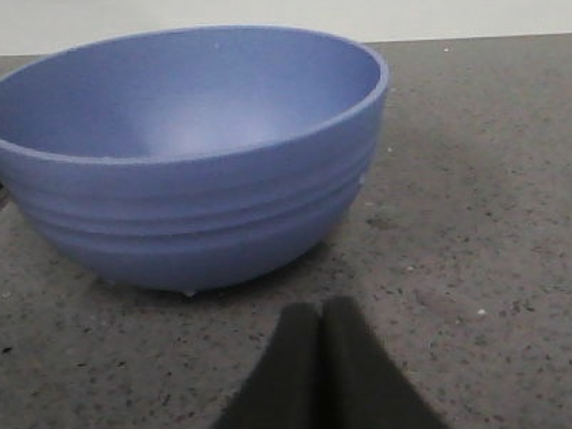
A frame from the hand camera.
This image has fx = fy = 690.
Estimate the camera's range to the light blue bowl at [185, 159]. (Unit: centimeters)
19.4 cm.
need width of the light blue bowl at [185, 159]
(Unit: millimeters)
121 mm.
